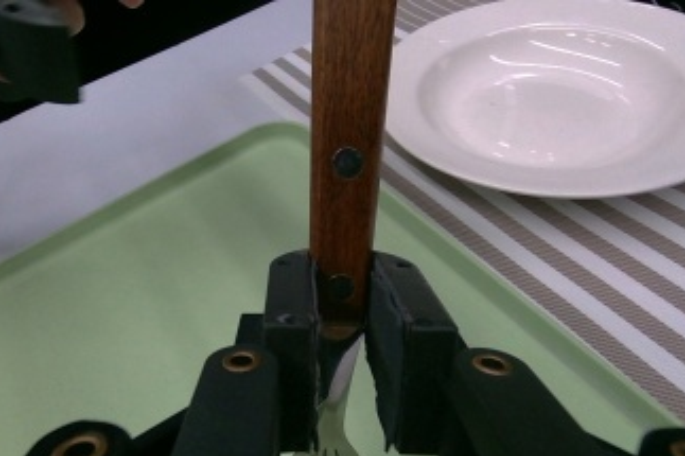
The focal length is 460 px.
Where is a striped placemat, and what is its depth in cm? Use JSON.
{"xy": [626, 261], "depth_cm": 23.2}
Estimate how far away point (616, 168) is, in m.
0.236
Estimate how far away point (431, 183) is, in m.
0.291
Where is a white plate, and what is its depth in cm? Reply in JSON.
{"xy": [565, 98], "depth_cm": 30.7}
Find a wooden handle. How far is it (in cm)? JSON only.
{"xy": [353, 22], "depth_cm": 7.1}
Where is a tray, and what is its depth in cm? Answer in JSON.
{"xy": [81, 334], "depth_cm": 26.7}
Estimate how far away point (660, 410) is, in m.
0.175
